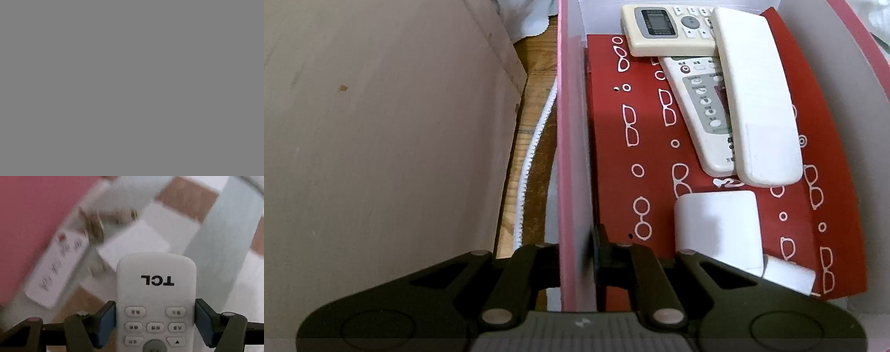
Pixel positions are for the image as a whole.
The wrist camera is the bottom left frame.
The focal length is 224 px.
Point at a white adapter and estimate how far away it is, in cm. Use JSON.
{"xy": [132, 241], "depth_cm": 21.5}
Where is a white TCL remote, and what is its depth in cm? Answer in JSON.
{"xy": [156, 313], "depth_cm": 12.6}
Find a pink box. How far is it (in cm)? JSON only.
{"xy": [31, 214], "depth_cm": 18.9}
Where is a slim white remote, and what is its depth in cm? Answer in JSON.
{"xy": [57, 270], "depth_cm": 21.3}
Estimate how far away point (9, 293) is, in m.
0.189
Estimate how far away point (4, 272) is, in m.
0.176
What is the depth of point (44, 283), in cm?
20.9
